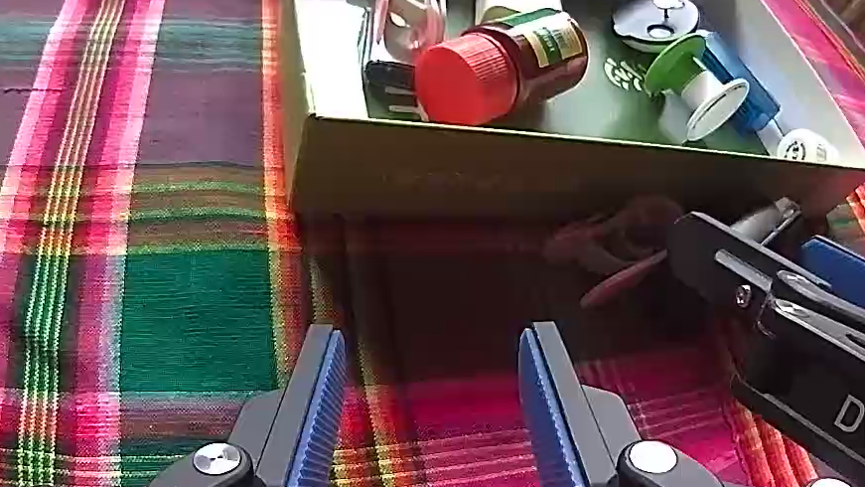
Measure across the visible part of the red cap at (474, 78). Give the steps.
Real size ≈ 3.0 cm
Edges: (418, 100), (513, 63)
Size in pixels = √((513 − 418)² + (100 − 63)²) = 102 px
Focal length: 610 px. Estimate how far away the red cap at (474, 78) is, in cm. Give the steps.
Depth = focal length × real size ÷ size in pixels = 610 × 3.0 ÷ 102 = 17.9 cm
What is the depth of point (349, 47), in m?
0.21
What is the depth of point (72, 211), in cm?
14.1
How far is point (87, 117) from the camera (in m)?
0.16
